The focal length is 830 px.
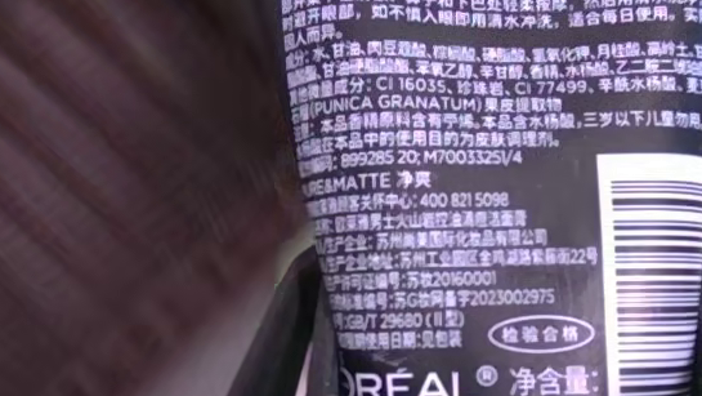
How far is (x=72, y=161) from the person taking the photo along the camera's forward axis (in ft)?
1.031

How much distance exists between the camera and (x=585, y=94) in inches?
3.61

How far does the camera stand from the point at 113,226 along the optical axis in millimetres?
307

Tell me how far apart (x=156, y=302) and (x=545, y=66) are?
23.3cm

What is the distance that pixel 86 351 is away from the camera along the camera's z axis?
0.990 ft

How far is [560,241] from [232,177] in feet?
0.732

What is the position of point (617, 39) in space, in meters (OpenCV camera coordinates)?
(0.030, -0.017, 0.092)

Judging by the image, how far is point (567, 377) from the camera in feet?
0.295

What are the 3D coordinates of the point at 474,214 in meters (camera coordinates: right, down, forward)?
(0.014, 0.002, 0.092)

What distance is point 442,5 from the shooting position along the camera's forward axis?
0.094 meters

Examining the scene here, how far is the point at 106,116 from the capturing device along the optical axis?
1.033ft

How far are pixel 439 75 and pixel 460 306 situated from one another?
0.084ft

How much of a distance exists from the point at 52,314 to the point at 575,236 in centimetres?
25.5

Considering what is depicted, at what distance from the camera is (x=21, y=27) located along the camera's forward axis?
1.075ft

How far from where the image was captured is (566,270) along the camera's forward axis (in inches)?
3.56

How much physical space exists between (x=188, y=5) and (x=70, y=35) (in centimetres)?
4.6

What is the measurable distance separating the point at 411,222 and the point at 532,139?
16mm

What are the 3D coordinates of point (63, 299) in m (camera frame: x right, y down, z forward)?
(-0.102, 0.037, 0.306)
